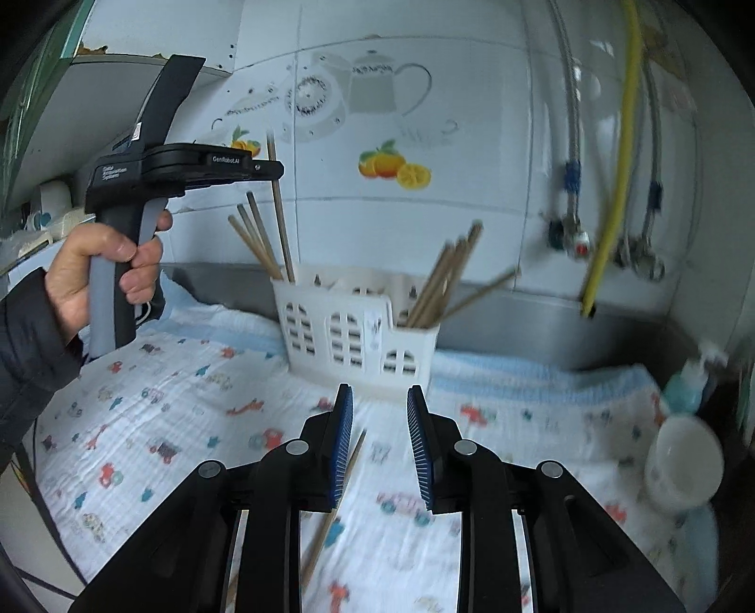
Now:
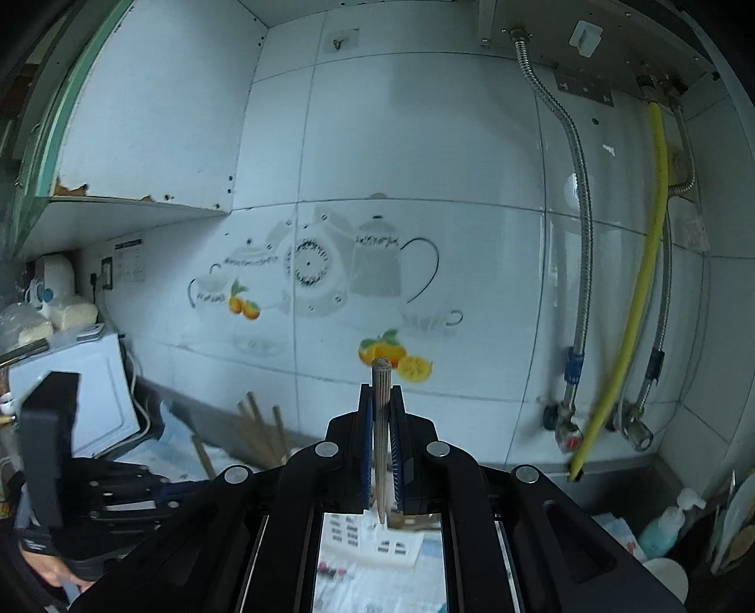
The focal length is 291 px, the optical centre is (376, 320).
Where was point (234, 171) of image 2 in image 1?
[235, 41]
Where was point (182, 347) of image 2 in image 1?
[184, 210]
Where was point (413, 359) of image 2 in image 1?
[411, 167]
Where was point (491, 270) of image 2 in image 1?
[481, 89]
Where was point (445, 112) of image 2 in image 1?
out of view
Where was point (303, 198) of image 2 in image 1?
[302, 47]
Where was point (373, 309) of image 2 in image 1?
[370, 124]
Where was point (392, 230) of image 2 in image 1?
[386, 60]
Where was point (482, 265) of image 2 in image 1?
[471, 84]
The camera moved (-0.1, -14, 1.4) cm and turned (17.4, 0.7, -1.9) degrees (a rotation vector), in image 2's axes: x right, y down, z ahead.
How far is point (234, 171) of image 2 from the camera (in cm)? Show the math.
Match in image 1: (235, 41)
Lens distortion: too large to triangulate
Depth by eye ≈ 38.6 cm
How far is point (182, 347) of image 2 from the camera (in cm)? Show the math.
Match in image 1: (184, 210)
Lens distortion: too large to triangulate
Depth by eye ≈ 48.4 cm
